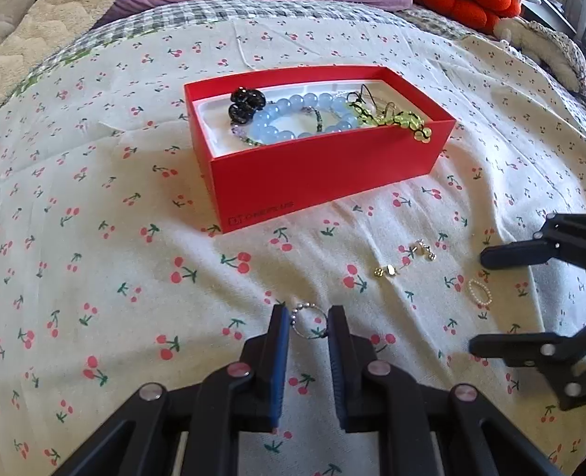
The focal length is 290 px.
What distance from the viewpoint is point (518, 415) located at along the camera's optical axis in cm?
10.8

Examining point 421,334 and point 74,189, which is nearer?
point 421,334

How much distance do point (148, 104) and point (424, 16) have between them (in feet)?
2.380

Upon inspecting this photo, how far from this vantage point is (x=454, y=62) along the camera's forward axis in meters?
0.382

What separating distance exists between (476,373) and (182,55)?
42.0 centimetres

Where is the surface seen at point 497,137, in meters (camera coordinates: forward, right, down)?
(0.277, 0.253, -0.129)

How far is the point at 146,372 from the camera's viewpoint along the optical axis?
0.117 m

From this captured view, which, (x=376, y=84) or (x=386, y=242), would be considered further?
(x=376, y=84)

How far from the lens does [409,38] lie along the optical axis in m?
0.379

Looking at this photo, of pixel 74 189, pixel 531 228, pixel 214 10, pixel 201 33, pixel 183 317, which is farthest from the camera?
pixel 214 10

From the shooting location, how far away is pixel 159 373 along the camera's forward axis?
11.8 cm

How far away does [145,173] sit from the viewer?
0.583 feet

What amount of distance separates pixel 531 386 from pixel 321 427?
0.450 ft

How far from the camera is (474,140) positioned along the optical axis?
0.234 meters

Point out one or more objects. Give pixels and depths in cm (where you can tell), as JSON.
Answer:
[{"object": "small silver beaded ring", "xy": [308, 324]}, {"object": "blue bead bracelet", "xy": [290, 118]}, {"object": "pearl ring", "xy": [480, 293]}, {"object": "red box", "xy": [318, 173], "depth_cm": 16.2}, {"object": "cherry-print bedspread", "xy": [84, 252], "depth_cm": 14.6}, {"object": "beige quilt", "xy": [1, 18]}]

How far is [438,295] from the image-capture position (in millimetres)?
159

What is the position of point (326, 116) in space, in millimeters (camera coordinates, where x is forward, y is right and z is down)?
(185, 23, -84)
